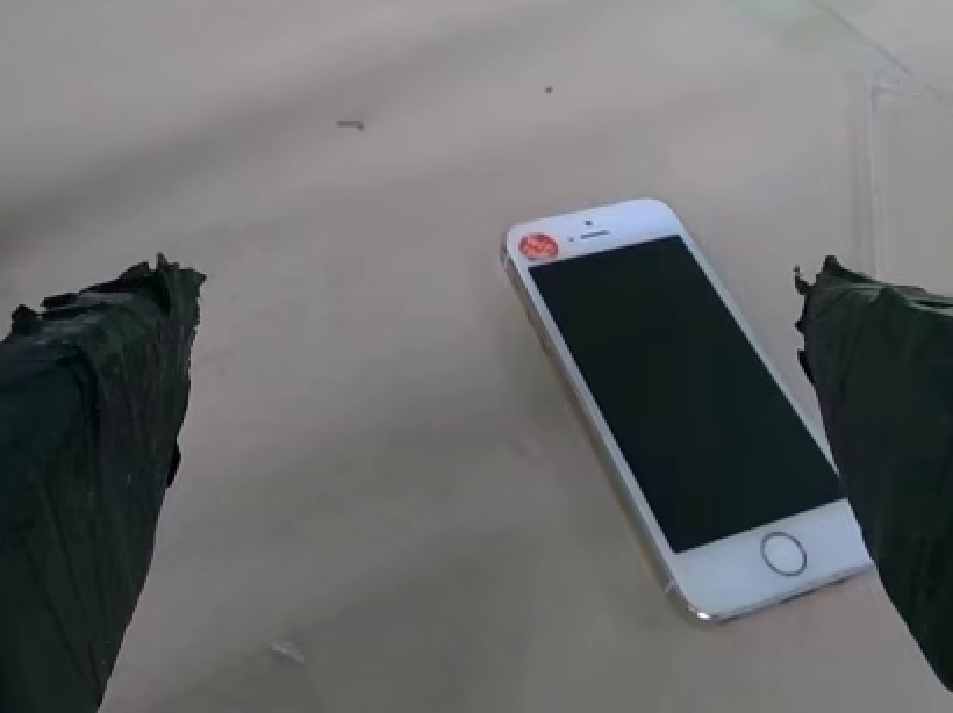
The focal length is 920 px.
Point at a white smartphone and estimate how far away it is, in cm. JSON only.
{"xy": [724, 474], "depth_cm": 21.0}
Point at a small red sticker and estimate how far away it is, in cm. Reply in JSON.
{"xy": [538, 245], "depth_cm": 25.4}
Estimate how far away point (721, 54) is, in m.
0.33
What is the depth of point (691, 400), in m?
0.22
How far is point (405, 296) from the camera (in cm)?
24.3
